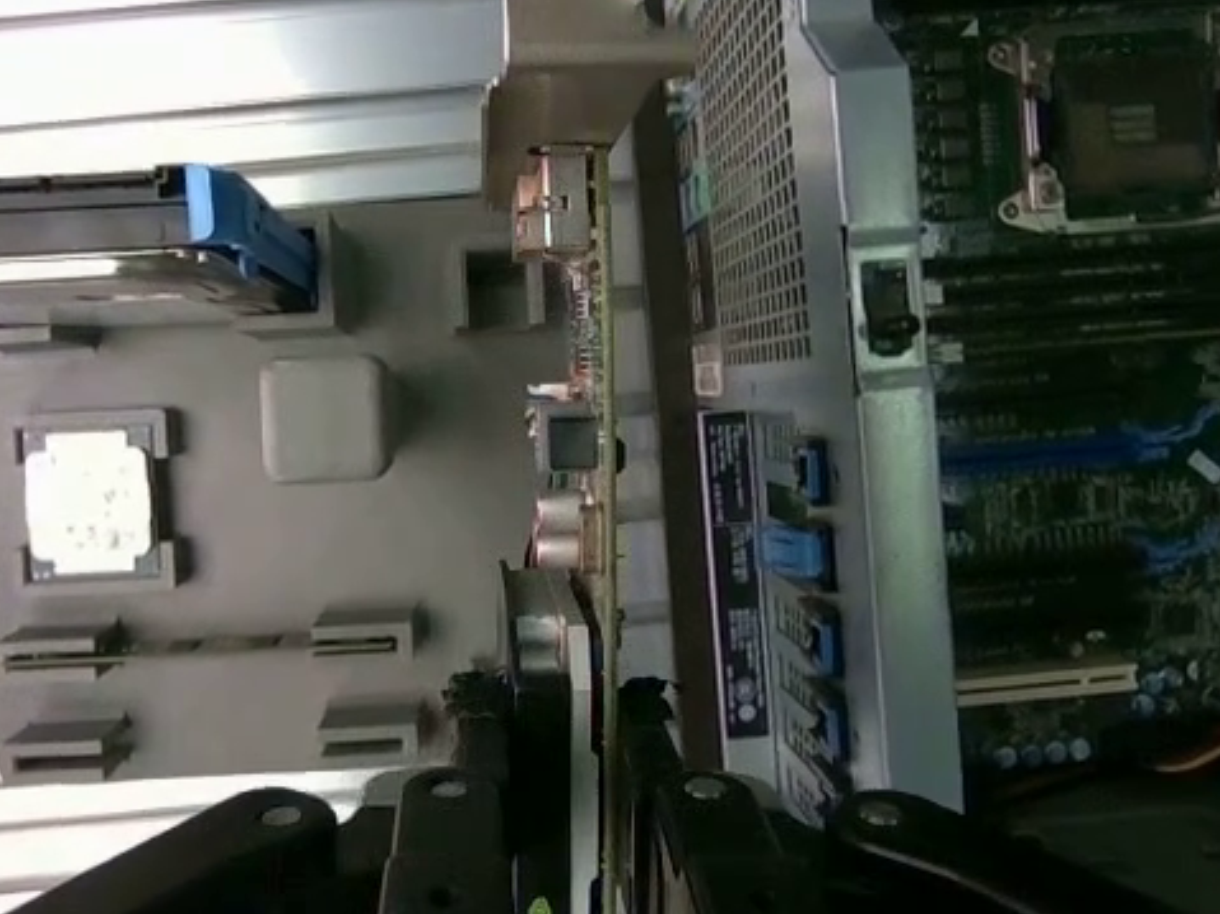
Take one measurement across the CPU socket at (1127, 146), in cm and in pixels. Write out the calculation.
Real size ≈ 7.4 cm
Edges: (1120, 23), (1133, 226)
Size in the image = √((1133 - 1120)² + (226 - 23)²) = 203 px
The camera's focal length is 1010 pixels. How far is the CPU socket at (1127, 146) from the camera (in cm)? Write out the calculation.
Depth = focal length · real size / size in the image = 1010 · 7.4 / 203 = 36.8 cm
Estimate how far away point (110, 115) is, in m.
0.38
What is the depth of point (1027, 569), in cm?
36.5
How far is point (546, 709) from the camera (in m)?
0.14
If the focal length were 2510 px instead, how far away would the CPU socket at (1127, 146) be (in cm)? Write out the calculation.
Depth = focal length · real size / size in the image = 2510 · 7.4 / 203 = 91.5 cm
